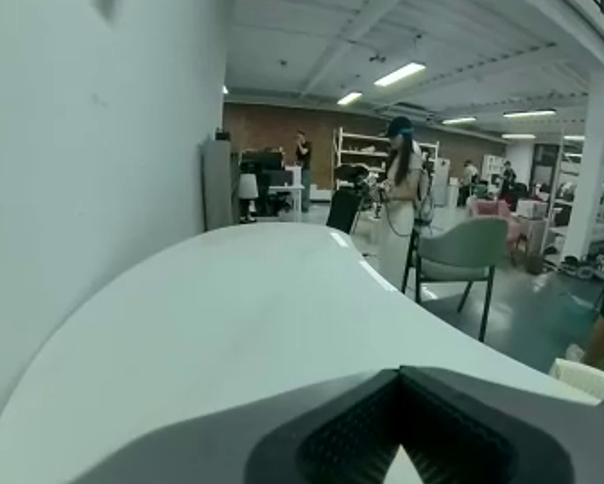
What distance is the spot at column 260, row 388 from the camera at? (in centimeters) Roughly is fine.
approx. 28 centimeters

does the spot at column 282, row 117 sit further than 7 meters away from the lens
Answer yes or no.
no

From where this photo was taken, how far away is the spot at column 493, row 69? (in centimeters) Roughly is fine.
approx. 272 centimeters

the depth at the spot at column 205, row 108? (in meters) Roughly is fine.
approx. 1.46 meters

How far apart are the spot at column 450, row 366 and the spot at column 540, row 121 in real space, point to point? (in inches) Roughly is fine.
approx. 231 inches

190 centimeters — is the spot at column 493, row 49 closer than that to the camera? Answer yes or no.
no

